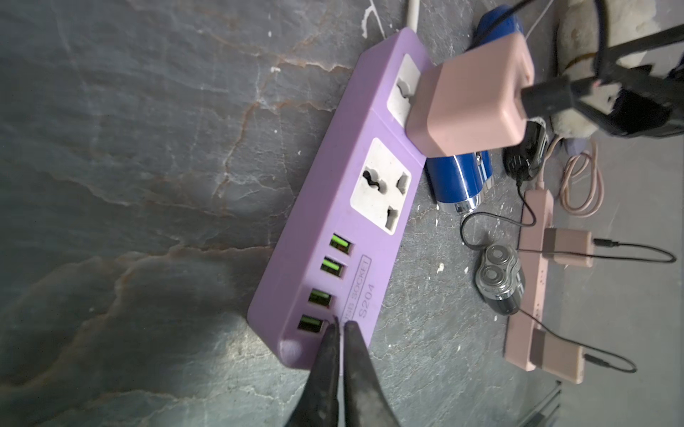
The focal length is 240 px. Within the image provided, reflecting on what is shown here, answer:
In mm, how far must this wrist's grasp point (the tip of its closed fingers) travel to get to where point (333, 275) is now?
23

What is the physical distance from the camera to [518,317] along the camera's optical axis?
0.319 metres

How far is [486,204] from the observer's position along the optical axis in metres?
0.270

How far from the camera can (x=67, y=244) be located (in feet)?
0.237

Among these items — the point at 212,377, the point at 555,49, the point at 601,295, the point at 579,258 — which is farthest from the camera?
the point at 601,295

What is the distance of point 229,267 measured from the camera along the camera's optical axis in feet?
0.332

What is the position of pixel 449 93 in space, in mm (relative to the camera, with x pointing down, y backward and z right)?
(-47, -109, 50)

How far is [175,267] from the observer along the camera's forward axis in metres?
0.089

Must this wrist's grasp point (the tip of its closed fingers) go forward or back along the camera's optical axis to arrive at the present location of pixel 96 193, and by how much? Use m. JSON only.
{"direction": "back", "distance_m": 0.020}

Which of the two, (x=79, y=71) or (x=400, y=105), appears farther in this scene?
(x=400, y=105)

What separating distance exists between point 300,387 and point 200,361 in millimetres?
55

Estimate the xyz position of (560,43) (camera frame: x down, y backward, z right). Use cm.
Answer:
(-28.5, -45.3, 41.9)

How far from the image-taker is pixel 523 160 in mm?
284

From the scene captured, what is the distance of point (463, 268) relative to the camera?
0.239 m

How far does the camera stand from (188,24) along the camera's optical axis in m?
0.090

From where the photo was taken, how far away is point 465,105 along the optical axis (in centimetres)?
10.0

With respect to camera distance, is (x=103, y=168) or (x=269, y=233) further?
(x=269, y=233)

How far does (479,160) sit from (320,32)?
13.8 cm

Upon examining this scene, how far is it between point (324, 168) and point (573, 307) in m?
0.832

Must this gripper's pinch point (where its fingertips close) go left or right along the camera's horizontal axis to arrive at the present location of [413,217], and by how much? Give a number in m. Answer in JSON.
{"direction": "right", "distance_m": 0.056}

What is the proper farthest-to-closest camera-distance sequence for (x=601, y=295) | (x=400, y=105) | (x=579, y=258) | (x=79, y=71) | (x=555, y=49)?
(x=601, y=295) → (x=555, y=49) → (x=579, y=258) → (x=400, y=105) → (x=79, y=71)

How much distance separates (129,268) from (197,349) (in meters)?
0.039

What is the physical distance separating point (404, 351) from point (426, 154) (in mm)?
140

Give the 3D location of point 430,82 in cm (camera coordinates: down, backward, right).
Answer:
(-5.8, -12.2, 4.6)

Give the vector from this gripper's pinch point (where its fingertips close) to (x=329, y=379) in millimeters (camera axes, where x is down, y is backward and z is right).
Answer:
(-2, 25, -3)

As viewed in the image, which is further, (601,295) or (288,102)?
(601,295)

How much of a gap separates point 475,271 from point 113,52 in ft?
0.998
